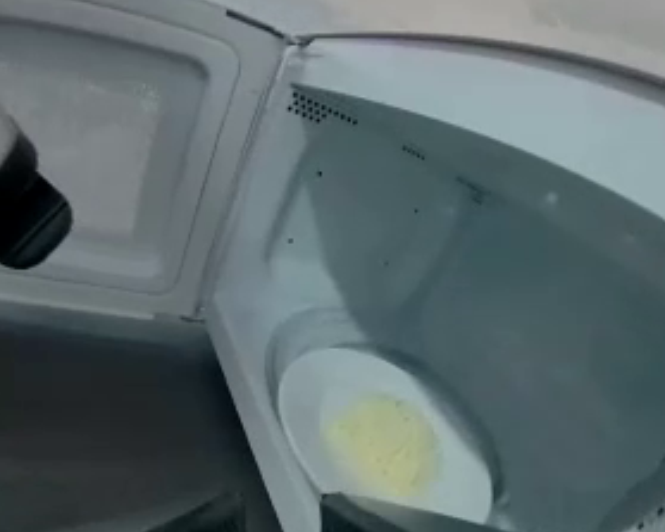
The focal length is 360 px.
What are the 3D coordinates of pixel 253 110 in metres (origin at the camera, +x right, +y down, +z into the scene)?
(-0.053, -0.111, 0.248)

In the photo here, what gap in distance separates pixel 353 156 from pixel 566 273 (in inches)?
8.93

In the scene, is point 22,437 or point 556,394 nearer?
point 22,437

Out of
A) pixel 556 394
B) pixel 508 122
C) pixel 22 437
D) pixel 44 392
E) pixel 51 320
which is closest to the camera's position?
pixel 508 122

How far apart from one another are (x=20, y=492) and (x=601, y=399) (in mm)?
433

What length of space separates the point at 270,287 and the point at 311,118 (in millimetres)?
151

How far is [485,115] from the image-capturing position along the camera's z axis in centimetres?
12.4

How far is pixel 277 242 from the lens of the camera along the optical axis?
12.66 inches

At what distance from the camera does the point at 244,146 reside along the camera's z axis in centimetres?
25.7

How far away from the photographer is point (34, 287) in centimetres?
23.4

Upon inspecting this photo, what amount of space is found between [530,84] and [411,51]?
6.4 cm

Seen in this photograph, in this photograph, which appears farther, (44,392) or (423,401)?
(423,401)

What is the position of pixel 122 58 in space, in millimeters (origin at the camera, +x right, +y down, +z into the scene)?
(-130, -140, 200)

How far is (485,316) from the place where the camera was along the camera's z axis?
0.386 m

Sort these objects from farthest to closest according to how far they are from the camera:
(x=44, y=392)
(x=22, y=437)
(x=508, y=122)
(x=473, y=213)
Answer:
(x=473, y=213) > (x=44, y=392) > (x=22, y=437) > (x=508, y=122)

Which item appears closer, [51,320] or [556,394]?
[51,320]

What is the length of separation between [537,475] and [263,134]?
372 mm

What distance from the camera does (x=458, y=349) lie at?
0.396m

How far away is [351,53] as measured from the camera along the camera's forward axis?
0.624ft

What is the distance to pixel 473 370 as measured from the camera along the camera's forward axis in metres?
0.376

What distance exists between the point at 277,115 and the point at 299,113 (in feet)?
0.052

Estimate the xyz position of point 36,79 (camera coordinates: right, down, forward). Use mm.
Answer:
(-184, -130, 180)

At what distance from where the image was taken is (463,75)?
5.18 inches
